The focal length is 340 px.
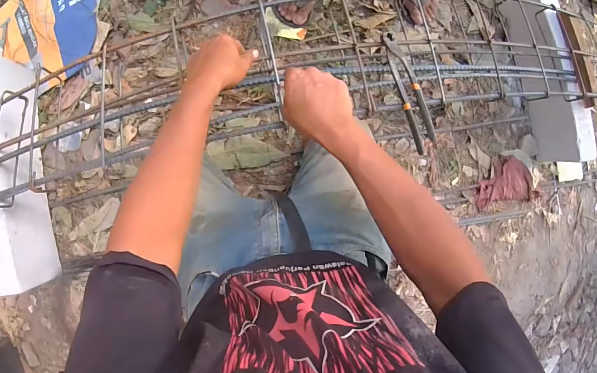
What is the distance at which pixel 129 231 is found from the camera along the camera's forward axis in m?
0.308

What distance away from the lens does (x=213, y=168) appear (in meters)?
0.677

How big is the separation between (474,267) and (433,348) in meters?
0.129

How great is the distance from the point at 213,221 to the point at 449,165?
62.8cm

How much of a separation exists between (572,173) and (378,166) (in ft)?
3.223

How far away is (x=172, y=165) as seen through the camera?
354 mm

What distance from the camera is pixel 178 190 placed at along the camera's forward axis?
352 mm

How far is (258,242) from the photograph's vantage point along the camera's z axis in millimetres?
546

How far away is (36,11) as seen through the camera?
2.110ft

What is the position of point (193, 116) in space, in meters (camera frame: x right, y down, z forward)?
(-0.122, -0.086, 0.390)

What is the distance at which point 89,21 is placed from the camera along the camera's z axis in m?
0.703

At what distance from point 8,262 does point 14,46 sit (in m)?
0.621

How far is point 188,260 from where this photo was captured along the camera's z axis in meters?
0.537

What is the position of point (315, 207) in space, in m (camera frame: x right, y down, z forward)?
(0.029, 0.034, 0.570)

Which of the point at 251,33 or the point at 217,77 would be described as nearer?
the point at 217,77

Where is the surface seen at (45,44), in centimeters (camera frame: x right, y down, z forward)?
(-66.4, -42.8, 69.5)

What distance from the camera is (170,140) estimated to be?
369 millimetres

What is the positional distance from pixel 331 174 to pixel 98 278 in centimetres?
45.1

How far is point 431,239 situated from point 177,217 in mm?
271
